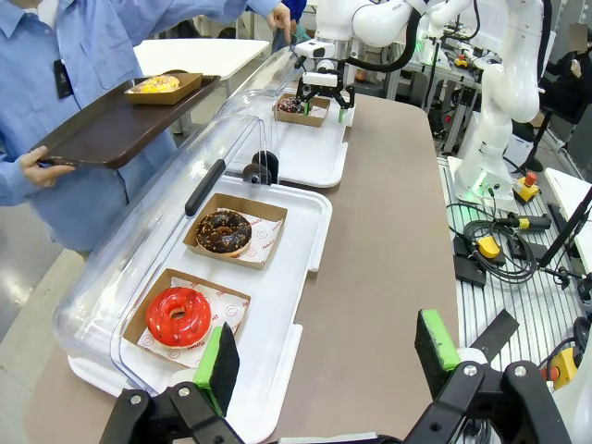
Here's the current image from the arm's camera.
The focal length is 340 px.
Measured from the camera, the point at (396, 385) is 43.6 cm away.
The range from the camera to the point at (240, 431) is 35.6 cm.
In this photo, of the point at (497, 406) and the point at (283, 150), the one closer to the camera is the point at (497, 406).
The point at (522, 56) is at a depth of 59.7 cm.
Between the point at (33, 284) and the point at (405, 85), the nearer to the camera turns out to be the point at (33, 284).
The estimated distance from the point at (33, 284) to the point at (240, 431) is 155.1 cm.
